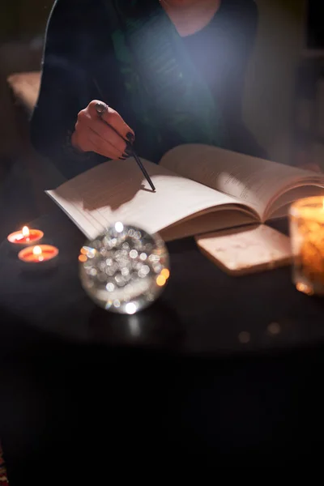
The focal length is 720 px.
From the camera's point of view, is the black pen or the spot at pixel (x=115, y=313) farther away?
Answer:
black pen
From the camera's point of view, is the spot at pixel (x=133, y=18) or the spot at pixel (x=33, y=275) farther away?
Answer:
spot at pixel (x=133, y=18)
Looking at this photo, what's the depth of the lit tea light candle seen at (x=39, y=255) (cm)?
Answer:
72.0
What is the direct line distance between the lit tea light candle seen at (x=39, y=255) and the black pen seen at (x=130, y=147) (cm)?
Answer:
19.5
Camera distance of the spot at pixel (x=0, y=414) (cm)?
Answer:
70.9
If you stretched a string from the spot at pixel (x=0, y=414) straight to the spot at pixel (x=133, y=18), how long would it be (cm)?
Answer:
60.0
